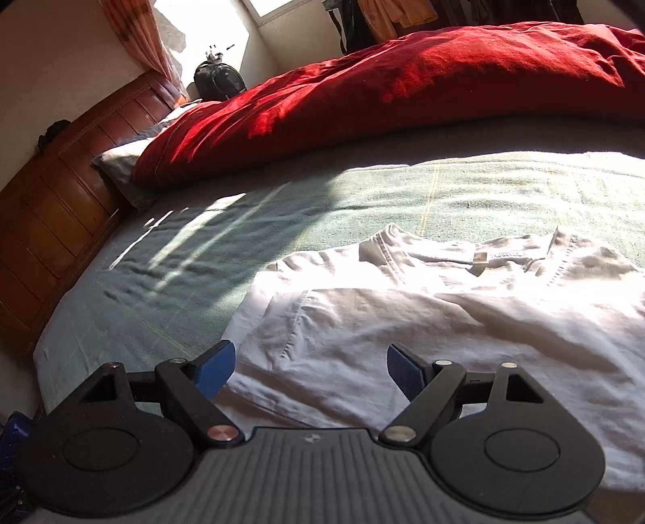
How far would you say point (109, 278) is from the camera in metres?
0.706

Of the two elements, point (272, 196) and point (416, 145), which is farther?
point (272, 196)

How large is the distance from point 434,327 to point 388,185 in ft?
0.800

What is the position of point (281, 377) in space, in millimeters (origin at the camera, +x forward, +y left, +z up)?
(248, 26, -85)

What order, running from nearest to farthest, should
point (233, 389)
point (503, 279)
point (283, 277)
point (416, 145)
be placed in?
point (503, 279)
point (233, 389)
point (283, 277)
point (416, 145)

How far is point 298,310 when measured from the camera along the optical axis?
29.1 cm

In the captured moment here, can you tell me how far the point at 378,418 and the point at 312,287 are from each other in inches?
6.33

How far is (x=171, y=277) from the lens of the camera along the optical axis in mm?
509

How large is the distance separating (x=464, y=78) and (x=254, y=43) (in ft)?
7.556

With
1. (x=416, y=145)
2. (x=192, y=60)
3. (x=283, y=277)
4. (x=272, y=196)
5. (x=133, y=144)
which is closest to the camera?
(x=283, y=277)

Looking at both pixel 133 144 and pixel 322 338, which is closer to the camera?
pixel 322 338

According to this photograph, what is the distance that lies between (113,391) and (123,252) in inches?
35.67

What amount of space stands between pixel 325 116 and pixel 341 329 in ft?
1.422

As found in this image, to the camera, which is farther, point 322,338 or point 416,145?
point 416,145

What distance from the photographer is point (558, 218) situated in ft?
0.729

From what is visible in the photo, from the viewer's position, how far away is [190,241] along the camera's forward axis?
577mm

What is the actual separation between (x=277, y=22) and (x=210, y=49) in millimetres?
656

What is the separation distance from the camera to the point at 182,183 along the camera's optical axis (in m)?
0.887

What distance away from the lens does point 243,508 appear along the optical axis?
0.036m

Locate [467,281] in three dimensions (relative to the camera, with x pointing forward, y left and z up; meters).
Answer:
(0.233, -0.133, -0.003)

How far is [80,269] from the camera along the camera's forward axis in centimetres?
99.6

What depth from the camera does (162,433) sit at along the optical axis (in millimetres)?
51

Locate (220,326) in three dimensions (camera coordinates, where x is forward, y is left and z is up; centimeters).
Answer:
(34.7, 10.9, -5.9)
